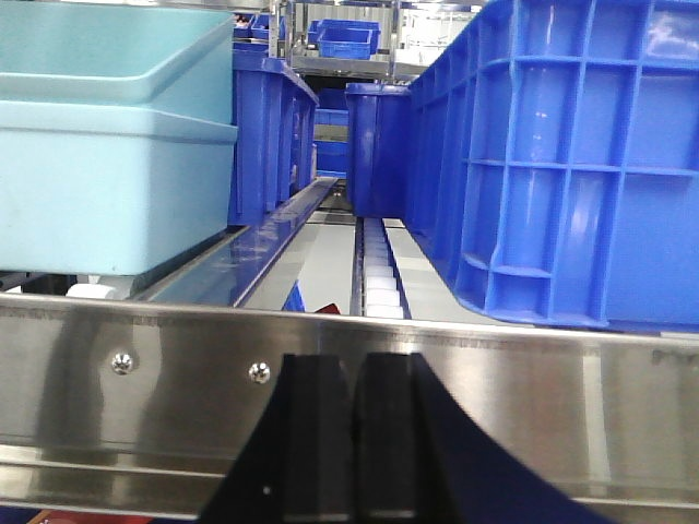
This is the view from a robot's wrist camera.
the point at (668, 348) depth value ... 22 centimeters
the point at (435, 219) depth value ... 46 centimeters
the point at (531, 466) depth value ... 23 centimeters
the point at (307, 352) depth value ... 23 centimeters
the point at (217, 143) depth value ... 47 centimeters
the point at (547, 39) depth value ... 27 centimeters
